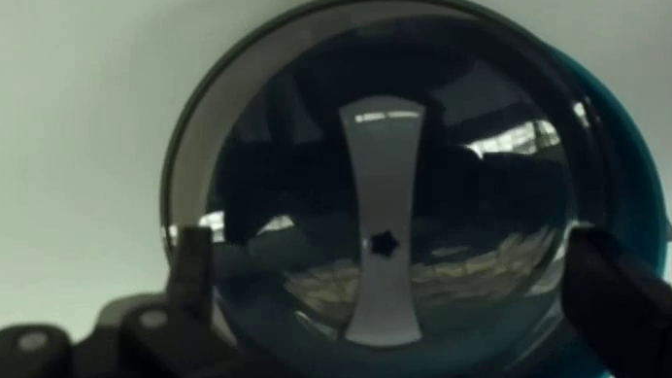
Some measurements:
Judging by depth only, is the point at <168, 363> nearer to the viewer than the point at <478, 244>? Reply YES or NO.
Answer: YES
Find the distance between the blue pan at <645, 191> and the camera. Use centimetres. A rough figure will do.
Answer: approximately 18 cm
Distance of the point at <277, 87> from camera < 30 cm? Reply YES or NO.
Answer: YES
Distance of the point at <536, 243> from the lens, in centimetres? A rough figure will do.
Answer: approximately 19 cm
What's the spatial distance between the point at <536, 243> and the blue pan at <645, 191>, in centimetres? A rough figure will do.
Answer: approximately 3 cm
